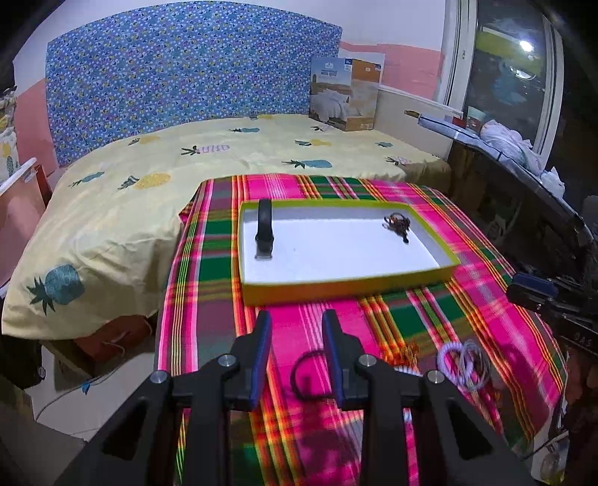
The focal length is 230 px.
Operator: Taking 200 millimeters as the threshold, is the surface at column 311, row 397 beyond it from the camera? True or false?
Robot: False
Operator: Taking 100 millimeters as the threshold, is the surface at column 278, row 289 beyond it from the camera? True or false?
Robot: True
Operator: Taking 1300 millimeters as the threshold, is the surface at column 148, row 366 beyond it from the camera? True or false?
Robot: False
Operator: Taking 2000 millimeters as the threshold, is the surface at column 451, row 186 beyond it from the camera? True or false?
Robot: False
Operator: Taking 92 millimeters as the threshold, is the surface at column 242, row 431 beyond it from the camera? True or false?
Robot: True
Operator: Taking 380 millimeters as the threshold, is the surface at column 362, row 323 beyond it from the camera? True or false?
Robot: False
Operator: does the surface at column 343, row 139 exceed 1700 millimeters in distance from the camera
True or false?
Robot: False
